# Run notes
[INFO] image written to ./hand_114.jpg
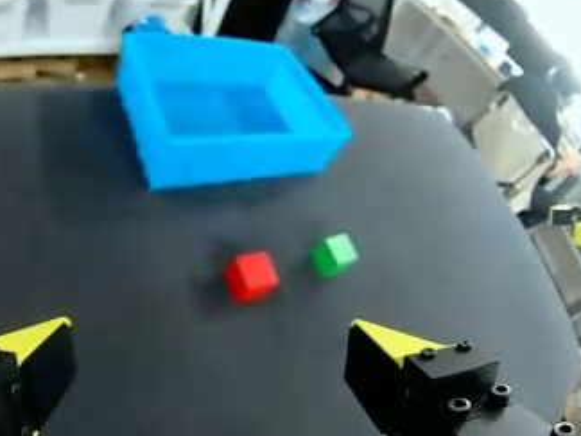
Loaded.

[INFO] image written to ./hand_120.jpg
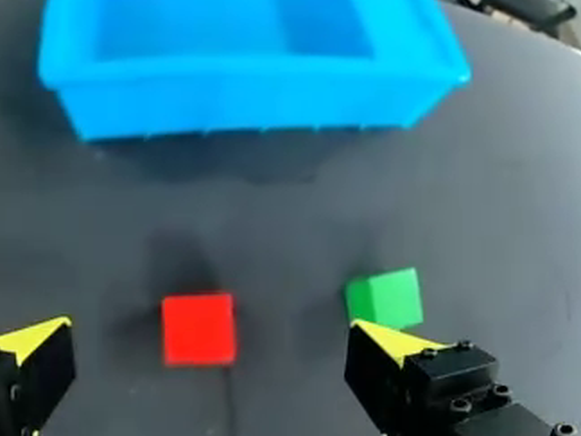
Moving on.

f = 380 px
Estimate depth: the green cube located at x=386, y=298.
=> It's 189 millimeters away.
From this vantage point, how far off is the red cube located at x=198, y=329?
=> 157 millimeters from the camera.
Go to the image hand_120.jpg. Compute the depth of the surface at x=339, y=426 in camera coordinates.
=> Roughly 193 millimeters from the viewpoint.
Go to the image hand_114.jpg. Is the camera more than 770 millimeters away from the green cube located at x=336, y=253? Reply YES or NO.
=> NO
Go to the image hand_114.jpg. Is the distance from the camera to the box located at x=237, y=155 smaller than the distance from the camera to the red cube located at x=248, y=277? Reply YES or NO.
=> NO
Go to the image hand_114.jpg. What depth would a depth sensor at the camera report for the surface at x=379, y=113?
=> Looks like 666 millimeters.
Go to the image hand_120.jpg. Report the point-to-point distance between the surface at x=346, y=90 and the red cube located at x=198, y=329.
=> The distance is about 141 millimeters.
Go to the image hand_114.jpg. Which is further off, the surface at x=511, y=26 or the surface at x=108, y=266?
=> The surface at x=511, y=26 is farther.
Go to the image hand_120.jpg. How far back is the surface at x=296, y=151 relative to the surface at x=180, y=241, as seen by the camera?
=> I'd say 35 millimeters.
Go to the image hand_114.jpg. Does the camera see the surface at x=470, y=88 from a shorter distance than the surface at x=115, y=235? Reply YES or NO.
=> NO
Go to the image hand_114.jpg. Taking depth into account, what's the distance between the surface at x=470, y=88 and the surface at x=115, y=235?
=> Around 2736 millimeters, point to point.
